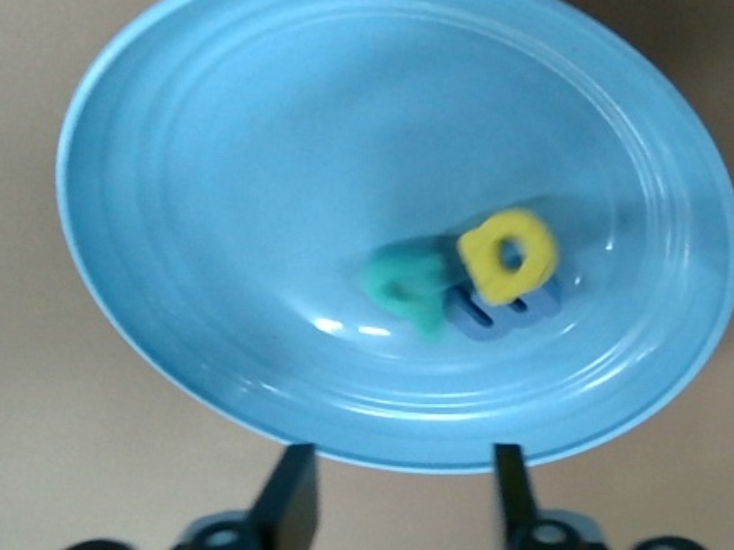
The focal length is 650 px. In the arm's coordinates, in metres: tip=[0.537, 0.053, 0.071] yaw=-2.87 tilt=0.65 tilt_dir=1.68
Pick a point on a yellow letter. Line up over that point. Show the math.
Yellow letter: at (503, 252)
Where the gripper would land: (435, 288)
Gap right in the picture: about 0.022 m
Gap up in the picture: about 0.020 m
Picture right, in the arm's axes = (cos(yaw), sin(yaw)) = (cos(-2.87), sin(-2.87)) = (-0.963, -0.268)
Picture up, in the arm's axes = (-sin(yaw), cos(yaw)) = (0.268, -0.963)
Move = gap right * picture right + gap up * picture up = 0.022 * (-0.963, -0.268) + 0.020 * (0.268, -0.963) = (-0.016, -0.025) m
Goal = tip + move = (0.537, 0.053) + (-0.016, -0.025) = (0.521, 0.028) m
Distance to move = sqrt((-0.016)^2 + (-0.025)^2) = 0.030 m
Already lined up (within 0.02 m)? 0.030 >= 0.02, so no
